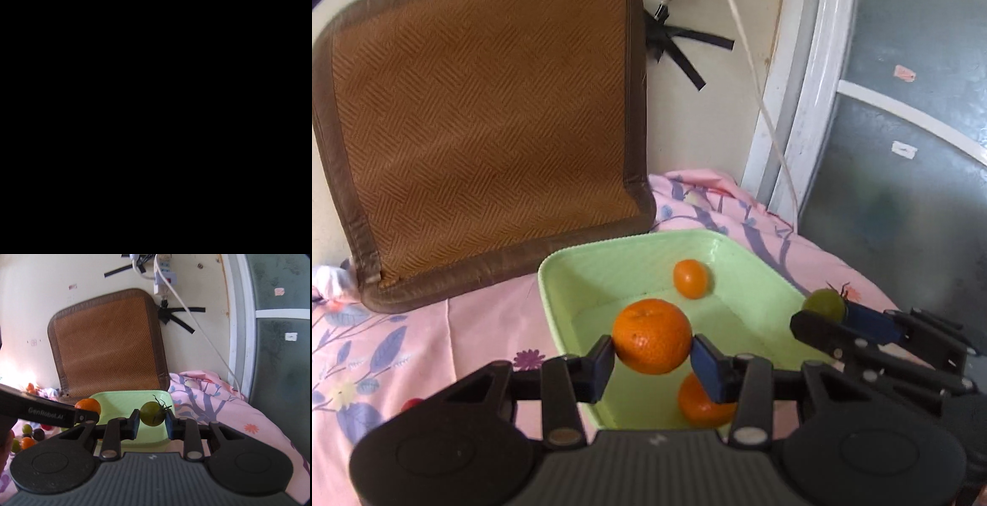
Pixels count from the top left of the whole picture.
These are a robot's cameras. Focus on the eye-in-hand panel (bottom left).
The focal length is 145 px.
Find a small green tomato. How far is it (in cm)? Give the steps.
Pixel: (152, 413)
Endpoints: (146, 425), (159, 402)
Size in the image = √((159 − 146)² + (425 − 402)²) = 26 px
True size ≈ 2.5 cm
Distance = focal length × true size ÷ size in the image = 145 × 2.5 ÷ 26 = 13.9 cm
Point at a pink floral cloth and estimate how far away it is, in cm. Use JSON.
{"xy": [232, 408], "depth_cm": 28.9}
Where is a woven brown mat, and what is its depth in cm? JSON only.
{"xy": [108, 347], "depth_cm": 42.9}
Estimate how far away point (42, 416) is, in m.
0.094
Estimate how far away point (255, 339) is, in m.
0.342
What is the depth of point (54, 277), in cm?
34.7
